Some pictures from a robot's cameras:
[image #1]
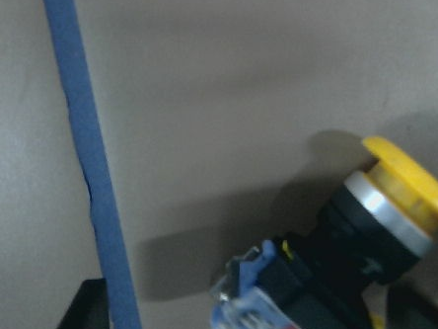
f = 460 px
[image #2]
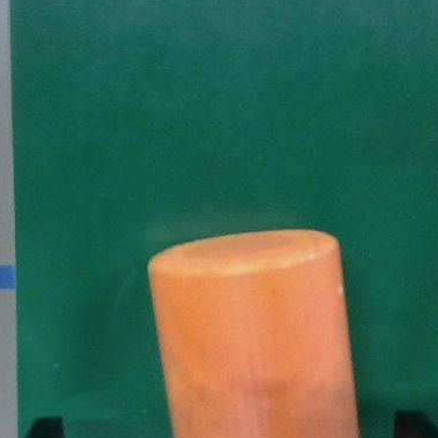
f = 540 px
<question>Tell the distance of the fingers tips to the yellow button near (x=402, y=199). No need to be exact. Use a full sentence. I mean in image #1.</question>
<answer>The separation between the fingertips and the yellow button near (x=402, y=199) measures 7 centimetres.</answer>
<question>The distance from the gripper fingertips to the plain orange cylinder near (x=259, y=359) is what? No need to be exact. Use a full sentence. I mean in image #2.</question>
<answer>Distance from the claw tips to the plain orange cylinder near (x=259, y=359) is estimated at 5 centimetres.</answer>
